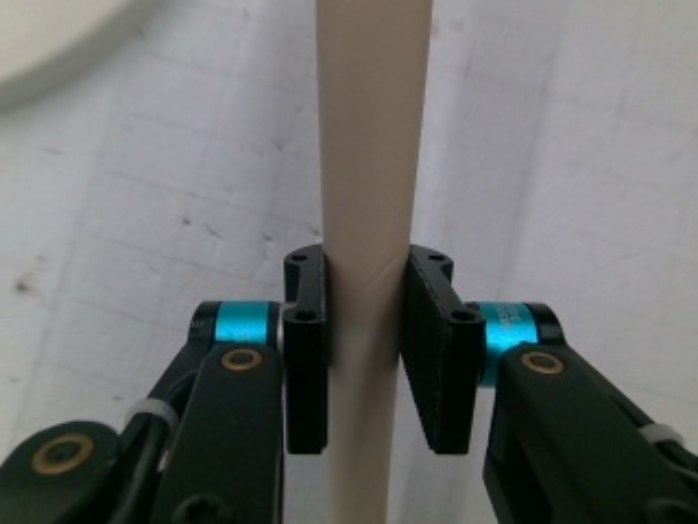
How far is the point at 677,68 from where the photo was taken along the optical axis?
0.509 feet

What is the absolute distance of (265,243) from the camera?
140 millimetres

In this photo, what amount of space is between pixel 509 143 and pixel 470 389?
0.318ft

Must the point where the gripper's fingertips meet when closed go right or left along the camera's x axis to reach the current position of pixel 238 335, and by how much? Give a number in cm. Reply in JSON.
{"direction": "left", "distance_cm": 2.1}

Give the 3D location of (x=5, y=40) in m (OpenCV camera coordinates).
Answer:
(-0.101, -0.065, 0.130)

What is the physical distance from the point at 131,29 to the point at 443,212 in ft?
0.37

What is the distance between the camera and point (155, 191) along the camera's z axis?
14.0cm

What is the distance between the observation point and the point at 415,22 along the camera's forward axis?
77mm

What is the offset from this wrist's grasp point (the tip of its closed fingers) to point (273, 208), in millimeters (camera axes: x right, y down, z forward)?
(-26, -22, 28)

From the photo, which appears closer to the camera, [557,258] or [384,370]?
[384,370]

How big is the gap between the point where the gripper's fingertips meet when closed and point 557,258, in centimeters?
6.7

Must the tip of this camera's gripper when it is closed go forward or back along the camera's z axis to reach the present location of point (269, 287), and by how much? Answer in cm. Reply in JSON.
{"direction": "forward", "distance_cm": 2.5}

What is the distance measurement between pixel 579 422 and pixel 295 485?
0.09 m

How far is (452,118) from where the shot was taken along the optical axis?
0.15 metres

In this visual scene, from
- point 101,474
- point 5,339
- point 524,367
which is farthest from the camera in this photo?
point 5,339

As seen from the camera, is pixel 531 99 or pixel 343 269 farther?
pixel 531 99

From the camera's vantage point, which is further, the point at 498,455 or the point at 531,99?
the point at 531,99

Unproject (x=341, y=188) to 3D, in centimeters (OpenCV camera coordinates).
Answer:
(-0.1, -1.3, 8.4)

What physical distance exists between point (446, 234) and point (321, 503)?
0.08 m

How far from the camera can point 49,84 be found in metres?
0.14

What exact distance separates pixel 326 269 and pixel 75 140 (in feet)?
0.34

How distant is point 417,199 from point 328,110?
0.221 feet

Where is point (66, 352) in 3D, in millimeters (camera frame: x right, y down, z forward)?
(-82, 26, 132)

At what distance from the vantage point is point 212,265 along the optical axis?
0.452 feet

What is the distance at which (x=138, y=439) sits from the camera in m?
0.06

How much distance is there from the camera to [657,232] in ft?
0.48

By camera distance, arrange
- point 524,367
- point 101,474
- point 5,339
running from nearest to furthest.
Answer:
point 101,474, point 524,367, point 5,339
